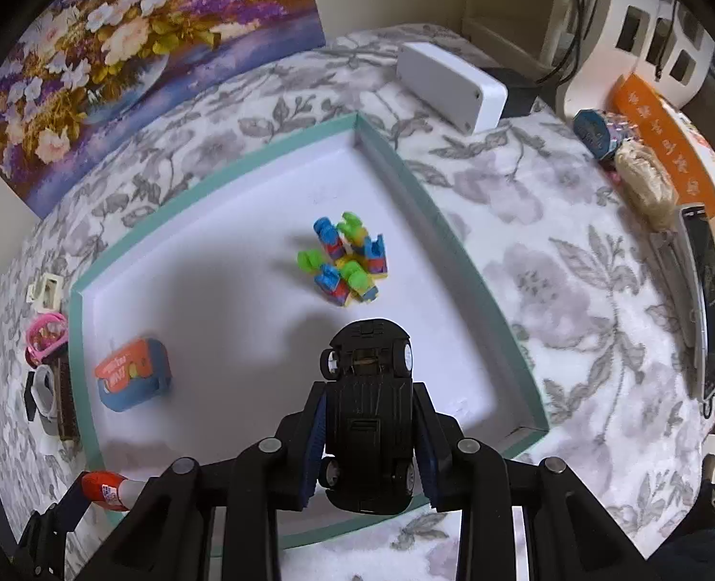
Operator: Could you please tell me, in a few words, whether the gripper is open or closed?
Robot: Closed around an object
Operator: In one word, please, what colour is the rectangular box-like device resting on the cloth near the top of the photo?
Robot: White
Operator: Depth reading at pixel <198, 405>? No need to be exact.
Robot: 158 mm
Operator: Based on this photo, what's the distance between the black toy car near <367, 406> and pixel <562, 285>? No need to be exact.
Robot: 151 mm
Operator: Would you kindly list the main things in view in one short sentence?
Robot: A toy car in a gripper, a tray, small plastic toy pieces, a blue and orange item, a floral cloth, a flower picture and assorted small items are in view.
